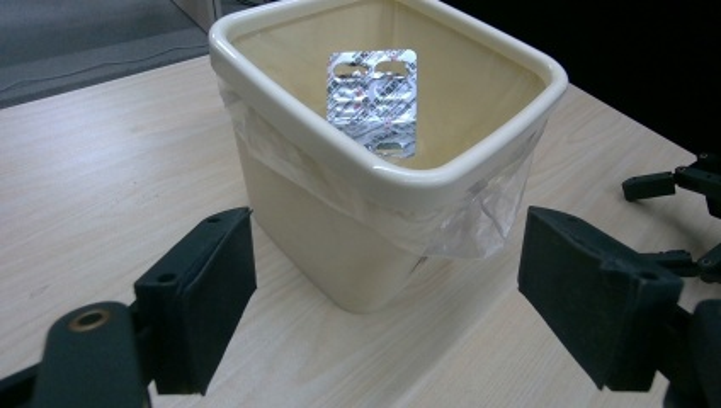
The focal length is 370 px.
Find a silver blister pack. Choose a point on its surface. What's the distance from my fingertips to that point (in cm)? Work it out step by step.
Where the fingertips would meet: pixel (391, 228), depth ≈ 11.4 cm
Silver blister pack: pixel (371, 75), depth ≈ 23.8 cm
Forward = object depth − fingertip depth = 23.8 − 11.4 = 12.4 cm
Right of the fingertips ≈ -0.3 cm
Down from the fingertips ≈ -9.0 cm
Distance = √(forward² + right² + down²) = √(12.4² + (-0.3)² + (-9.0)²) = 15.3 cm
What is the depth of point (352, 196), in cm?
16.2
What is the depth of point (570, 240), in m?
0.079
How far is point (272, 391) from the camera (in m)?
0.222
